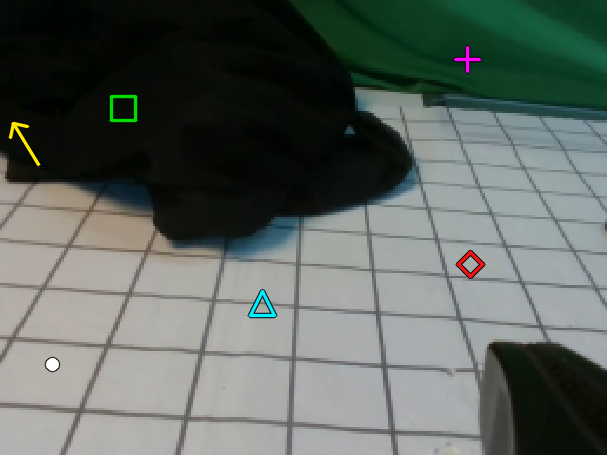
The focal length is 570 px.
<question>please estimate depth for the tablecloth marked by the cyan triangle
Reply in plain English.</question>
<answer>I'd say 336 millimeters.</answer>
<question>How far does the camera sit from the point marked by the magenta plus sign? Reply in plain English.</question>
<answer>Approximately 618 millimeters.</answer>
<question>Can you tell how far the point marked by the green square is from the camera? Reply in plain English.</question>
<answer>It's 404 millimeters away.</answer>
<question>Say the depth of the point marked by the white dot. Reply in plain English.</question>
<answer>It's roughly 288 millimeters from the lens.</answer>
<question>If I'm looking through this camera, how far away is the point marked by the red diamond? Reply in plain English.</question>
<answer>I'd say 383 millimeters.</answer>
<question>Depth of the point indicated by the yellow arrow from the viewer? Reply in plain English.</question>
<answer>Estimated at 445 millimeters.</answer>
